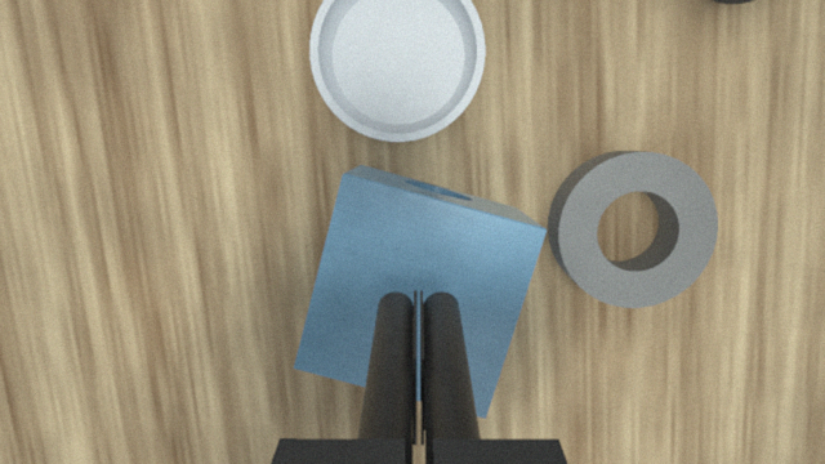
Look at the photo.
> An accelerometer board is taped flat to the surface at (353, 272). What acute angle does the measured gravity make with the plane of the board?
90 deg
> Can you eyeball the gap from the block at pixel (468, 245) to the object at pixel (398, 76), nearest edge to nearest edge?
0.012 m
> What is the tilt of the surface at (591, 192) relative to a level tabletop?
0 deg
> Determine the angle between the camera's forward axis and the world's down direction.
10 deg
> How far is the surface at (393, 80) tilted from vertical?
90 deg
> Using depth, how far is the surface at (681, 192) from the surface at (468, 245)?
0.093 m
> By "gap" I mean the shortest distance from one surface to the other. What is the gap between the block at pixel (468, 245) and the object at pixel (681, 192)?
0.014 m
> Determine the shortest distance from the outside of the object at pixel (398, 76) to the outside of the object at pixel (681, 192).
0.052 m
